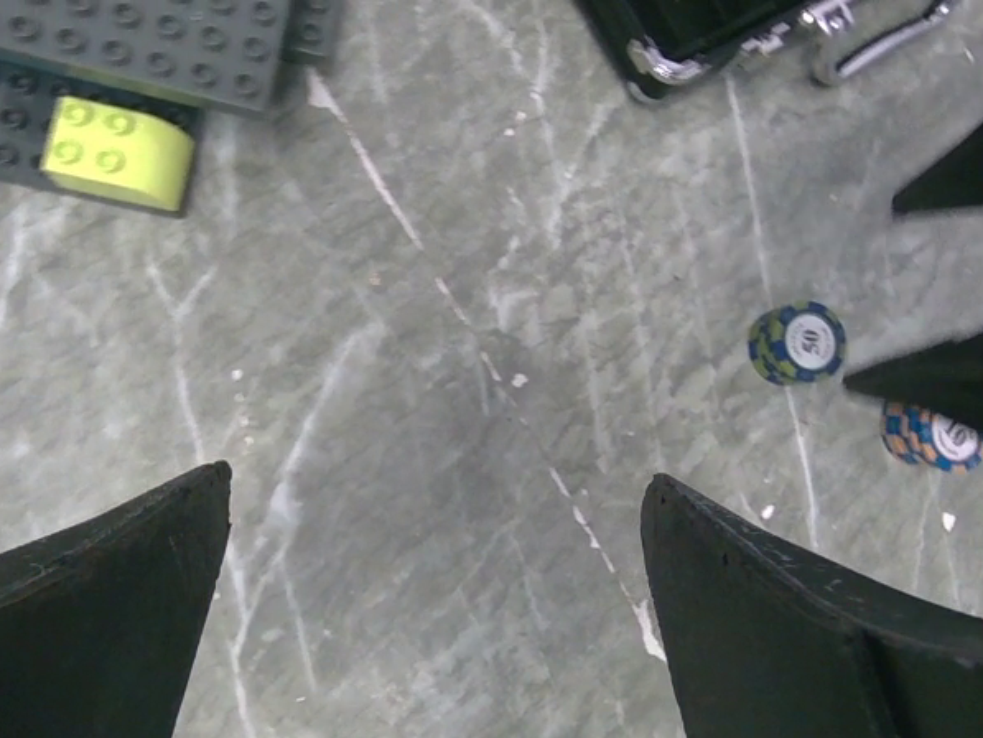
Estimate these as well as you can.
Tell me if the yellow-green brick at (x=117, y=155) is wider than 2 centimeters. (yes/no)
Yes
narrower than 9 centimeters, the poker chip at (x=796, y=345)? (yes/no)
Yes
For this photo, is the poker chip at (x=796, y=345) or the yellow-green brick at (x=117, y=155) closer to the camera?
The yellow-green brick is the nearer one.
